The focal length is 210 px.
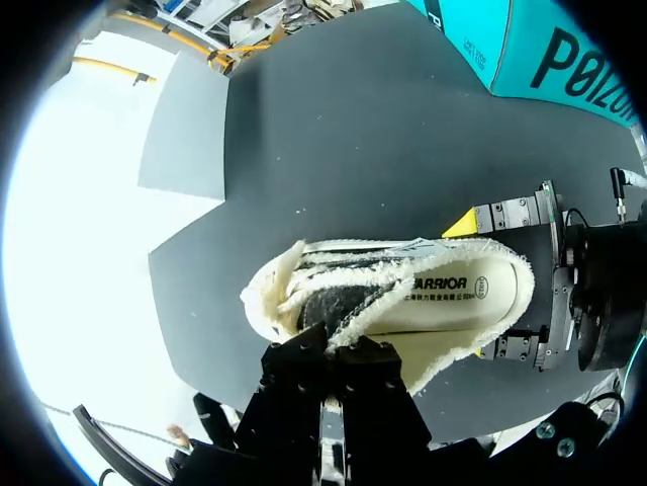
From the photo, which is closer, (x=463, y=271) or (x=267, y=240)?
(x=463, y=271)

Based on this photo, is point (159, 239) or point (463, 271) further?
point (159, 239)

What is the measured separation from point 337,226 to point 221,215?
0.597 feet

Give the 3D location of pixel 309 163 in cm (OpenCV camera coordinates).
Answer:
(-2.2, -9.6, 22.6)

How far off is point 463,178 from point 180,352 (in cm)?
60.3

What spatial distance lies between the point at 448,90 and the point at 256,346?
0.400 meters

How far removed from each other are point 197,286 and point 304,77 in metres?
0.370

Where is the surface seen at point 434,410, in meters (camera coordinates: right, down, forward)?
(0.119, 0.184, 0.170)

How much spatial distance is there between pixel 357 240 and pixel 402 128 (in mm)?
126

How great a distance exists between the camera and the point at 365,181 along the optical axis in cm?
20.3

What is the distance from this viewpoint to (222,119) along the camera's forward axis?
285mm

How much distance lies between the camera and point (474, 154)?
15.7 centimetres

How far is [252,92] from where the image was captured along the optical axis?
267 millimetres

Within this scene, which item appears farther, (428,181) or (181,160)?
(181,160)

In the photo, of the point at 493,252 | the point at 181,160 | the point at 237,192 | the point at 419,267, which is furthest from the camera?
the point at 237,192

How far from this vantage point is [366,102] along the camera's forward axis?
0.648 ft

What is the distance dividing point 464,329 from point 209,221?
35.4cm

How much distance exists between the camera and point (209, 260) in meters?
0.297

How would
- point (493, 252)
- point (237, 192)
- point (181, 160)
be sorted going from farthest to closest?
point (237, 192) > point (181, 160) > point (493, 252)

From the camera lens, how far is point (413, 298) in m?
0.154

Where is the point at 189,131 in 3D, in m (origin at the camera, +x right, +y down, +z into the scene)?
(-0.199, -0.167, 0.220)

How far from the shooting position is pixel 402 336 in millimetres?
148

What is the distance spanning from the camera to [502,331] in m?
0.114
